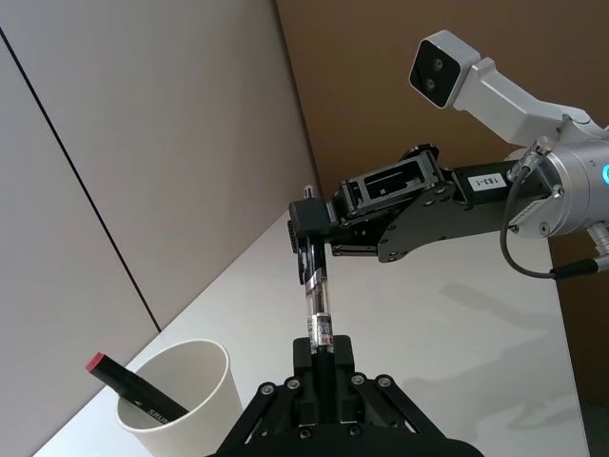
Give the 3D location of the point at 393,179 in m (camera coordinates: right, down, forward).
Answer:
(0.043, -0.021, 0.184)

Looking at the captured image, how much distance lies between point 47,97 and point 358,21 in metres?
0.560

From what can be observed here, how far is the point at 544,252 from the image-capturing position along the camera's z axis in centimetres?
52.7

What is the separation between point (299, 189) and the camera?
3.011ft

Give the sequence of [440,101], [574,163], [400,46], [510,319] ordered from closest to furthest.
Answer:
1. [574,163]
2. [440,101]
3. [510,319]
4. [400,46]

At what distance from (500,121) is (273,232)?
0.551 m

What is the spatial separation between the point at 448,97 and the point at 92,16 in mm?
443

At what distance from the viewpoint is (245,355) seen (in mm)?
455

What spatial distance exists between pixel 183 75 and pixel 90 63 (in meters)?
0.153

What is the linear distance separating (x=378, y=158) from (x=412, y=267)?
1.183 feet

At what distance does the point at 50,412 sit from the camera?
0.417 metres

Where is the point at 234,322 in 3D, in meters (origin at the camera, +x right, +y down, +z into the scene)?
(-0.100, 0.138, 0.524)

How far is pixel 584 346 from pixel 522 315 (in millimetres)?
588

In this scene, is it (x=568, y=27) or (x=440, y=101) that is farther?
(x=568, y=27)

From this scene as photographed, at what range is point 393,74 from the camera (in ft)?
2.445

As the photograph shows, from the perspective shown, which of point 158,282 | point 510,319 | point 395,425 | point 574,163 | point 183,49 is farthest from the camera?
point 183,49

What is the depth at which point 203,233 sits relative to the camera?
63.2 centimetres

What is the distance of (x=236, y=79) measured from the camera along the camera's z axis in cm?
70.6

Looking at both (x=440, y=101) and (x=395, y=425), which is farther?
(x=440, y=101)

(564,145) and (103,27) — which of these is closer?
(564,145)

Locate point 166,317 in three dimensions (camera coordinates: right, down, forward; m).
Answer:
(-0.209, 0.142, 0.562)

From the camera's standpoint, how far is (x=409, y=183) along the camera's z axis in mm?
181

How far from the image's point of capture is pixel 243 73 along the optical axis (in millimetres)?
723
